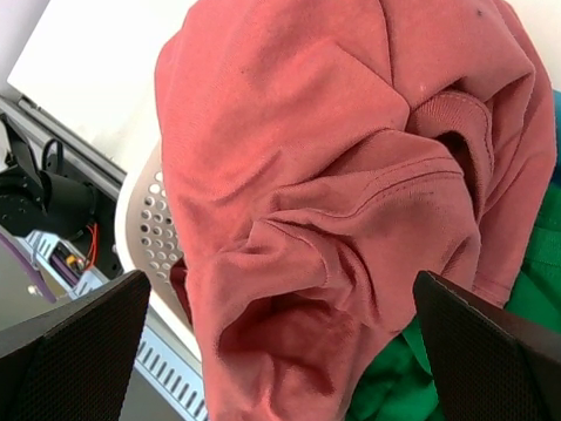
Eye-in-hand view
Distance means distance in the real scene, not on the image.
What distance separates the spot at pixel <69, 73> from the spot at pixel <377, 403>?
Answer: Approximately 0.566 m.
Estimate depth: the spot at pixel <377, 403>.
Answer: The spot at pixel <377, 403> sits about 0.250 m away.
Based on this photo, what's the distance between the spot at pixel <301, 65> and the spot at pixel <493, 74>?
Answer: Somewhere around 0.078 m.
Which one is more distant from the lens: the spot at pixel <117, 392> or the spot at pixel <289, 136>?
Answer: The spot at pixel <289, 136> is further.
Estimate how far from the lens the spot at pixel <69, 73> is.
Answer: 0.609 m from the camera.
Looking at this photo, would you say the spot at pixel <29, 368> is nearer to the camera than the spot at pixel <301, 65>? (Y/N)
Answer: Y
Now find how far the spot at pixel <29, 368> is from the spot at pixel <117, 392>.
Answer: I get 0.047 m.
